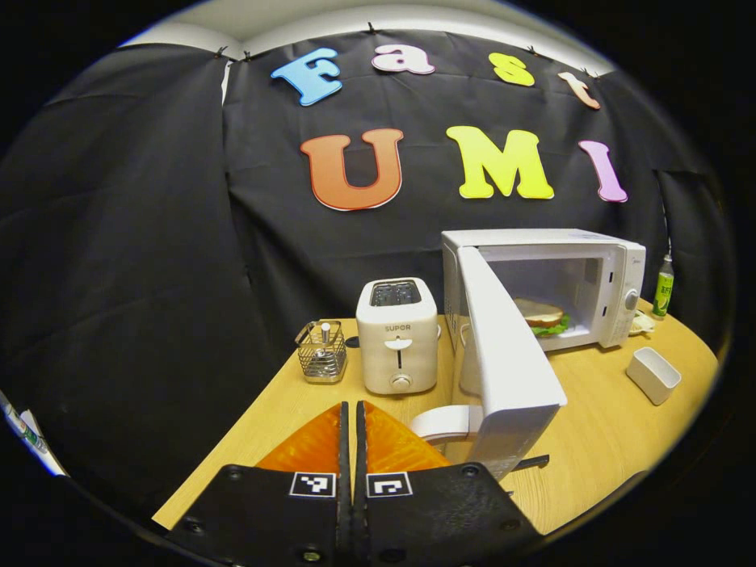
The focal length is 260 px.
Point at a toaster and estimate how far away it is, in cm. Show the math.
Pixel: (398, 329)
Endpoints: (358, 340), (439, 331)
Apparent span = √((439 - 358)² + (340 - 331)²) = 81 px
Real span ≈ 11.6 cm
Distance from the camera = focal length · real span / apparent span = 260 · 11.6 / 81 = 37.2 cm
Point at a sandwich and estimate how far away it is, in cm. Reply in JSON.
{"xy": [545, 317], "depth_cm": 38.9}
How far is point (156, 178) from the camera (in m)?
0.449
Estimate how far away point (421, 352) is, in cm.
35.6
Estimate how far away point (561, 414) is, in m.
0.250
